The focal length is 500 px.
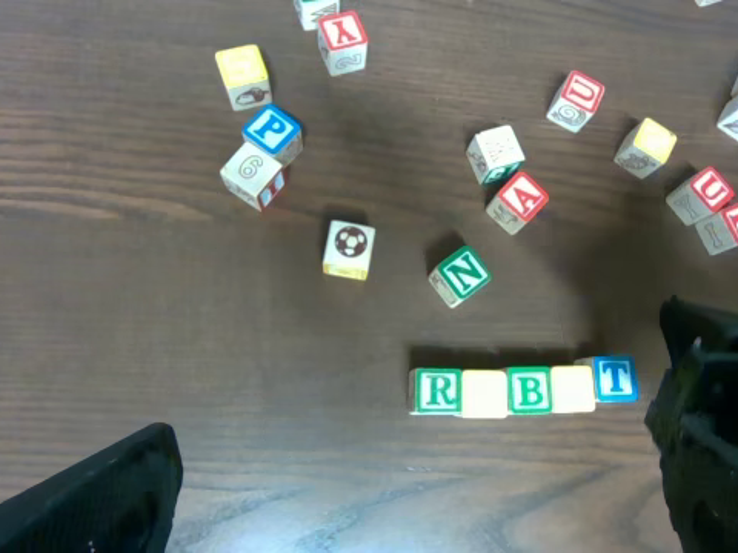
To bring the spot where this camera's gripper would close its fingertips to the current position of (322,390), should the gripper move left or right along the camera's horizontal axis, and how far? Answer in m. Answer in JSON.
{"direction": "left", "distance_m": 0.039}

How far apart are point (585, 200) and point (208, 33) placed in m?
0.324

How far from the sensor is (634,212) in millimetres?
387

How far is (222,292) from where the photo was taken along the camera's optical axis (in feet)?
1.147

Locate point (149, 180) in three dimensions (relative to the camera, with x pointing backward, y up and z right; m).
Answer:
(-0.365, 0.067, -0.153)

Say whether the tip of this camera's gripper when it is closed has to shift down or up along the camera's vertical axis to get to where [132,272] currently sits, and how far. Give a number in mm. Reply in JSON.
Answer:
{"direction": "up", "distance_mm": 36}

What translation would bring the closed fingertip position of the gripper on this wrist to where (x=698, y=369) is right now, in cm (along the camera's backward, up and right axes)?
(-12.2, -0.9, 14.5)

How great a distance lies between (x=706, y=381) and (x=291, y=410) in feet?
0.790

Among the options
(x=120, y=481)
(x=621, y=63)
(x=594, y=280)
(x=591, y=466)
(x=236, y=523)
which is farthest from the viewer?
(x=621, y=63)

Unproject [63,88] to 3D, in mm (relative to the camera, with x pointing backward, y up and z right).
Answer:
(-378, 135, -218)

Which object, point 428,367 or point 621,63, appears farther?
point 621,63

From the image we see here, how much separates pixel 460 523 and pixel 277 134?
11.32 inches

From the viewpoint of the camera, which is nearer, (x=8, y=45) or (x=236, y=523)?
(x=236, y=523)

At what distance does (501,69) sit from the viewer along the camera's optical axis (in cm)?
41.0

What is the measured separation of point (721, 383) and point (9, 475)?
39.6cm

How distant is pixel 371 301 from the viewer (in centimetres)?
35.5

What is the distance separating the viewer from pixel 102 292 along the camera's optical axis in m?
0.345

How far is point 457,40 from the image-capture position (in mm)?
414

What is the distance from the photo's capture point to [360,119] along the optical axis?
0.389 m

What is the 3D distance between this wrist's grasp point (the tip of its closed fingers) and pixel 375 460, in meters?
0.250

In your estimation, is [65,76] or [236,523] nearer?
[236,523]

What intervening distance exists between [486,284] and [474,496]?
14.7cm

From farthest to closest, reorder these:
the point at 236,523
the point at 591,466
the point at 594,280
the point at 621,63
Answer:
the point at 621,63, the point at 594,280, the point at 591,466, the point at 236,523

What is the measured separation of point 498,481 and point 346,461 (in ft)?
0.340

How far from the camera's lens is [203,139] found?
0.376 meters

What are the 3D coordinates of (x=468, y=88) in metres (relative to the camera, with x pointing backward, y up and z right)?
(-0.404, 0.155, 0.082)

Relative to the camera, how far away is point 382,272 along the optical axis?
0.360 metres
